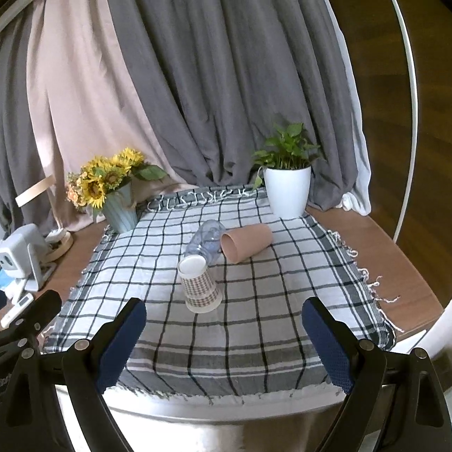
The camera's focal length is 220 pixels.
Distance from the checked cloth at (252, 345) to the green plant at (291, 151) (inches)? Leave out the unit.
18.2
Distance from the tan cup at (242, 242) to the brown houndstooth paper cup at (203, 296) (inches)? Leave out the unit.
5.9
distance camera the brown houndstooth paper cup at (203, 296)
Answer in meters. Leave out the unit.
0.378
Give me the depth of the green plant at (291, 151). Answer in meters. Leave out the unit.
0.507
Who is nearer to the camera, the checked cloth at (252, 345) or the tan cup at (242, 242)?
checked cloth
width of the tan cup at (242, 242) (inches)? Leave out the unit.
2.7
